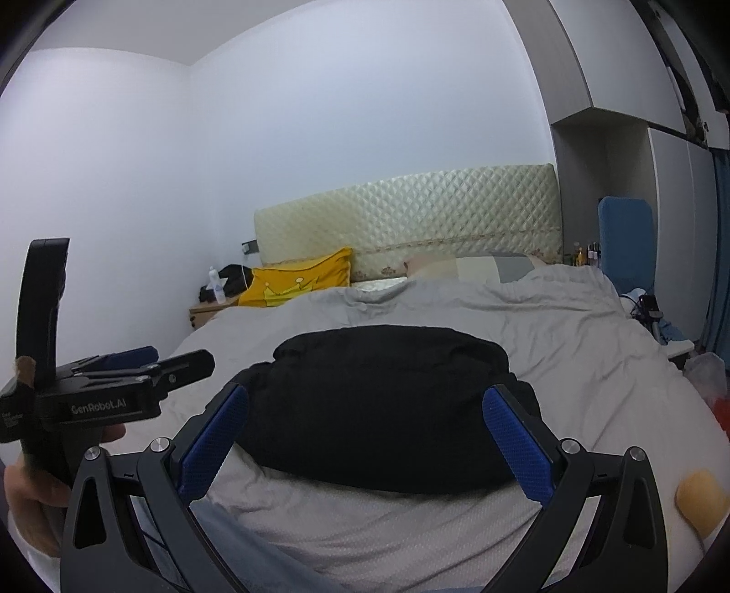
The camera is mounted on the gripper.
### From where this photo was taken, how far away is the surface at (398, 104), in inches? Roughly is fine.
48

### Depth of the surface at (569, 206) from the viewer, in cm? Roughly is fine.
112

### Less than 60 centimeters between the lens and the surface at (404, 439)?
Yes

